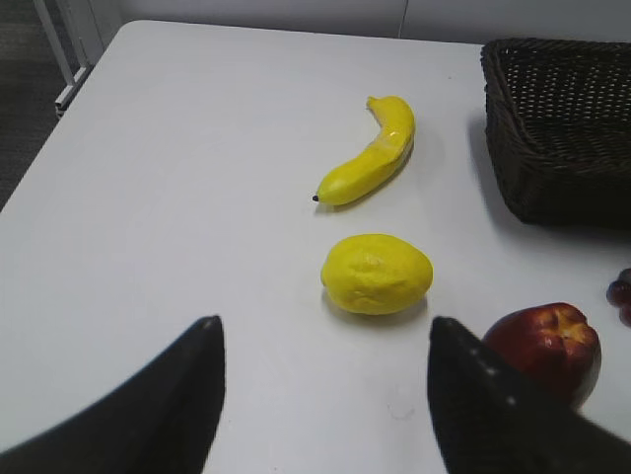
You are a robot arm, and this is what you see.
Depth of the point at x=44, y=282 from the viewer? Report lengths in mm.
388 mm
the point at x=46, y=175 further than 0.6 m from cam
no
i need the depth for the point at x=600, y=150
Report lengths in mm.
518 mm
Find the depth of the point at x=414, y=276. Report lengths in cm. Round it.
35 cm
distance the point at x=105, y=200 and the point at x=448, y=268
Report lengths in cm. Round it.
32 cm
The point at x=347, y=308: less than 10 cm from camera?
no
